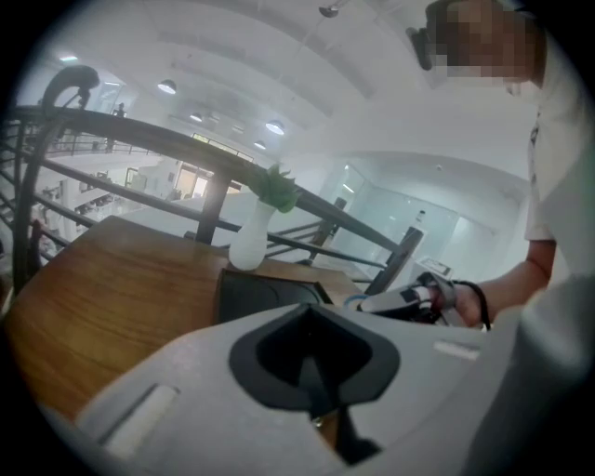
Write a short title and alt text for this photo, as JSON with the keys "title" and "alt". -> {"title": "Wooden Table by the Railing", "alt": "Wide-angle view over a gripper of a wooden table with a white vase of green leaves and a dark tray-like object, beside a railing in a bright white hall, with a person at the right."}
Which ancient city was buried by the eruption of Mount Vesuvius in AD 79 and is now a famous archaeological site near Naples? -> Pompeii
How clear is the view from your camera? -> The view is hazy and a little soft, with wide-angle distortion and dark corners.
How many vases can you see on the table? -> There is one vase on the table.
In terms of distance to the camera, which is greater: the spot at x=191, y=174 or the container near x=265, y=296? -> the spot at x=191, y=174
